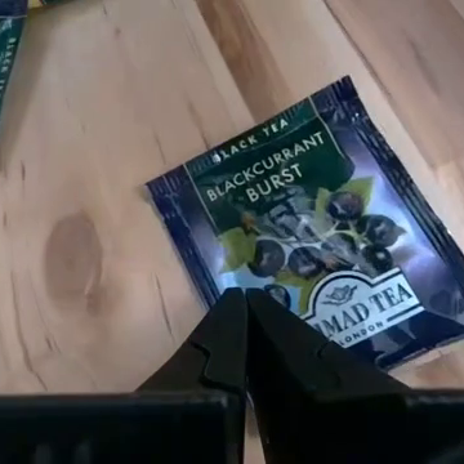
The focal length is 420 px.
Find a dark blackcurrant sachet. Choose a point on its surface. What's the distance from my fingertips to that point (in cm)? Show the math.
Where the fingertips would meet: at (250, 305), depth ≈ 10.9 cm
Dark blackcurrant sachet: at (300, 219), depth ≈ 11.5 cm
Ahead = object depth - fingertip depth = 11.5 - 10.9 = 0.6 cm
Right of the fingertips ≈ 1.4 cm
Down from the fingertips ≈ -2.2 cm
Straight-line distance = √(ahead² + right² + down²) = √(0.6² + 1.4² + (-2.2)²) = 2.7 cm
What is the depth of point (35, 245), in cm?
11.8
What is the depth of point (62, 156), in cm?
12.9
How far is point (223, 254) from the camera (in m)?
0.114
